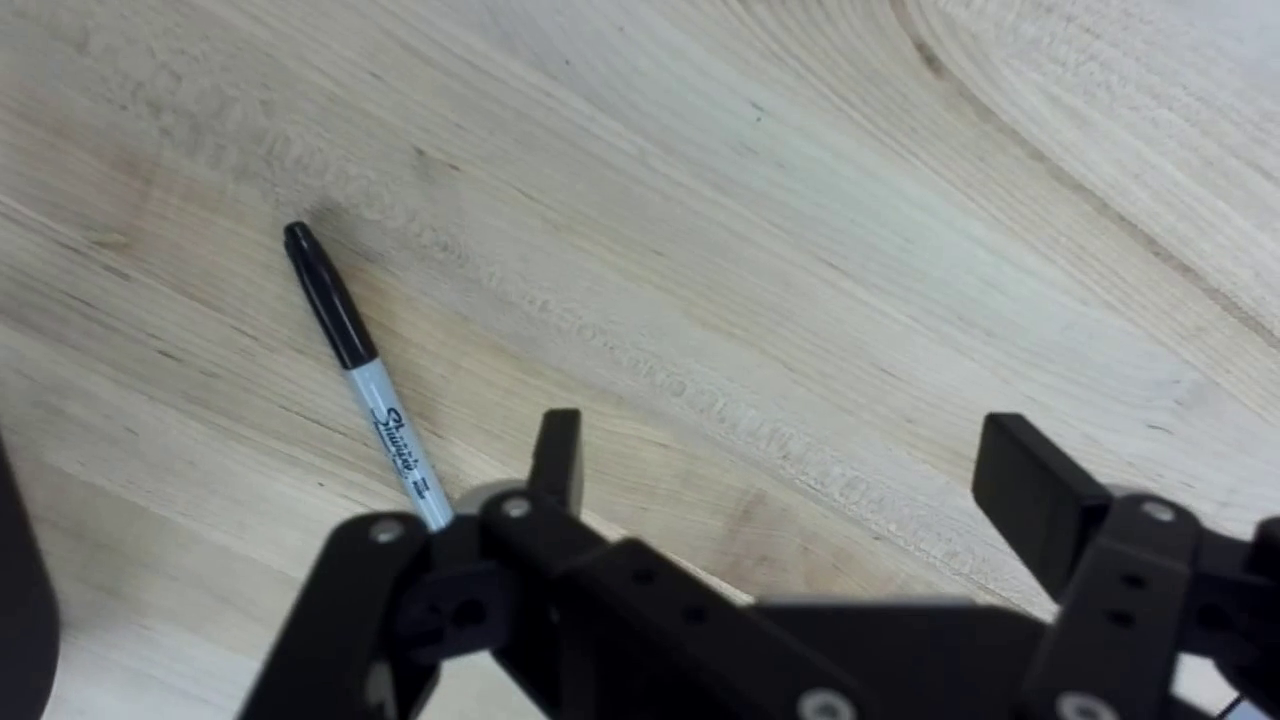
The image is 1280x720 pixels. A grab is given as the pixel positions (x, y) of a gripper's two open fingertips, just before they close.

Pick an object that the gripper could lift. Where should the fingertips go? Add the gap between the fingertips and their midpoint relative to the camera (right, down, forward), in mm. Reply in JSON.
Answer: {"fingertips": [[326, 387], [415, 357]], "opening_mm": 35, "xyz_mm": [-99, 4, 265]}

